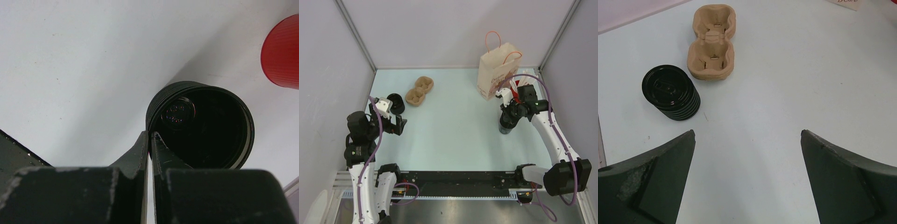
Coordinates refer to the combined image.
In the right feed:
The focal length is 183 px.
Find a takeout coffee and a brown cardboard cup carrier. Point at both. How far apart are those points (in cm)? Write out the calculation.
Takeout coffee: pixel (671, 93), depth ≈ 36.6 cm
Brown cardboard cup carrier: pixel (712, 44), depth ≈ 43.3 cm
Difference in the image plane ≈ 14.2 cm
Depth difference = 43.3 − 36.6 = 6.7 cm
Straight-line distance = √(difference in the image plane² + depth difference²) = √(14.2² + 6.7²) = 15.7 cm
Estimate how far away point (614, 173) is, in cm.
6.6
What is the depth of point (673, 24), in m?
0.537
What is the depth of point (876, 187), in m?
0.062
